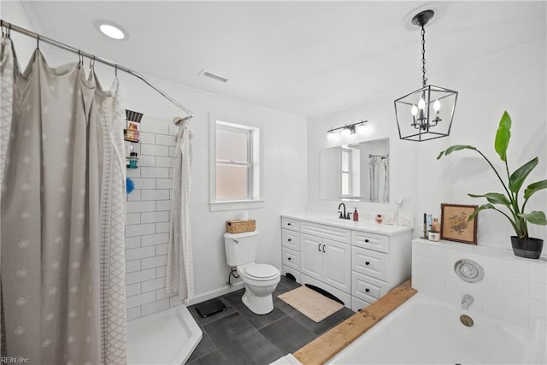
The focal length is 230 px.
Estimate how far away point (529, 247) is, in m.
1.65
